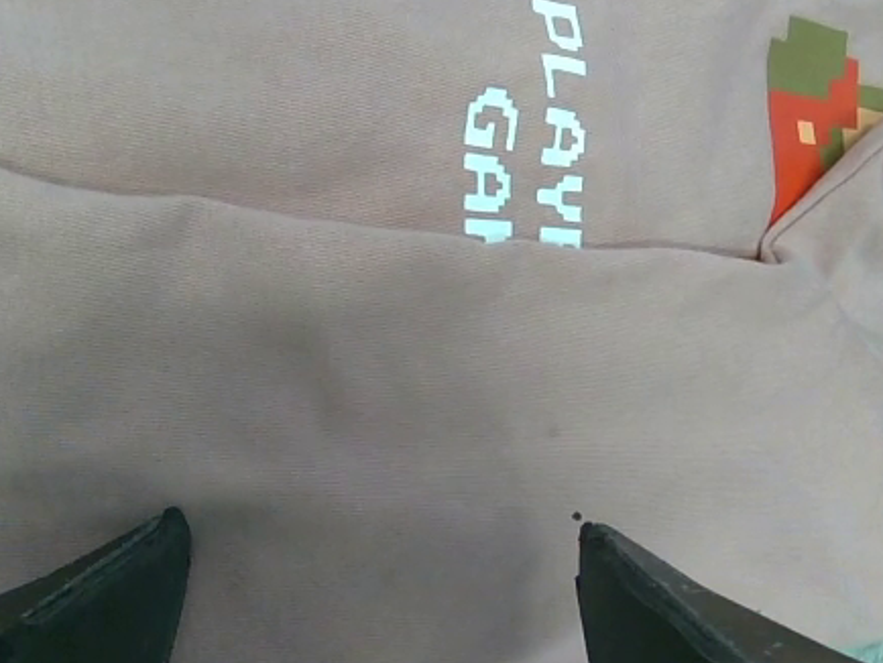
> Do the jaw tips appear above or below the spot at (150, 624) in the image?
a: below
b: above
b
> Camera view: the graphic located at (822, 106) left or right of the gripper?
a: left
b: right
b
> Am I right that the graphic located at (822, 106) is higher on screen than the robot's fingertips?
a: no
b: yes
b
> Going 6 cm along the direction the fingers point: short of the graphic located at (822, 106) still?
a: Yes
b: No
a
